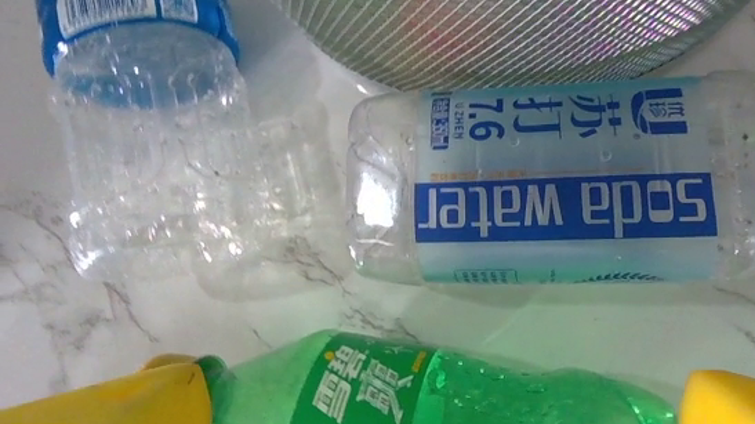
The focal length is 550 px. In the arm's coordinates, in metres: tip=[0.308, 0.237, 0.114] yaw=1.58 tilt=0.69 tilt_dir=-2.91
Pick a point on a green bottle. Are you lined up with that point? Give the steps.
Green bottle: pixel (338, 423)
Where the gripper would land if it went straight down: (478, 370)
Gap right in the picture: about -0.034 m
Gap up in the picture: about -0.012 m
Picture right, in the arm's axes = (cos(yaw), sin(yaw)) = (cos(1.58), sin(1.58)) = (-0.009, 1.000)
Picture up, in the arm's axes = (-sin(yaw), cos(yaw)) = (-1.000, -0.009)
Move = gap right * picture right + gap up * picture up = -0.034 * (-0.009, 1.000) + (-0.012) * (-1.000, -0.009) = (0.012, -0.034) m
New position = tip + move = (0.308, 0.237) + (0.012, -0.034) = (0.320, 0.203) m
Distance to move = sqrt(0.012^2 + (-0.034)^2) = 0.036 m
Lined up (within 0.02 m)? 0.036 >= 0.02, so no
